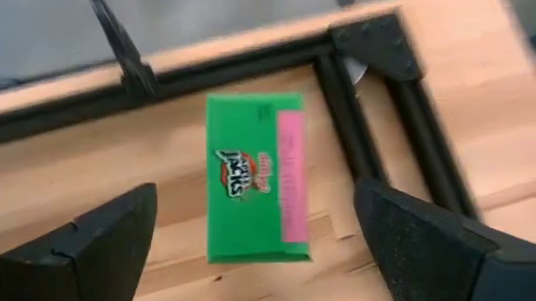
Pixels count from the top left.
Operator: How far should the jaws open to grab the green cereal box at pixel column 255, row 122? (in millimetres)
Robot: 39
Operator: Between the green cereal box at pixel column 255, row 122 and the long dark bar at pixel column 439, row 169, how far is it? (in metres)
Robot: 0.180
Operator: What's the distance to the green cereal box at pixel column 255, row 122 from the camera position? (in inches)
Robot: 5.2
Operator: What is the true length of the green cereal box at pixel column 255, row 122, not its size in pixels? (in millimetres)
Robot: 67
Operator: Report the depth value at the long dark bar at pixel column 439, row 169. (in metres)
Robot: 0.234
